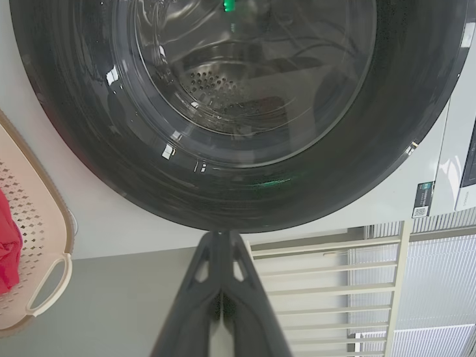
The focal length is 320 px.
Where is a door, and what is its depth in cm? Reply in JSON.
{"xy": [422, 91], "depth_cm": 35.4}
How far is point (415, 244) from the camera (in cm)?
176.0
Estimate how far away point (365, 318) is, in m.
2.098
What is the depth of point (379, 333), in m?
2.139
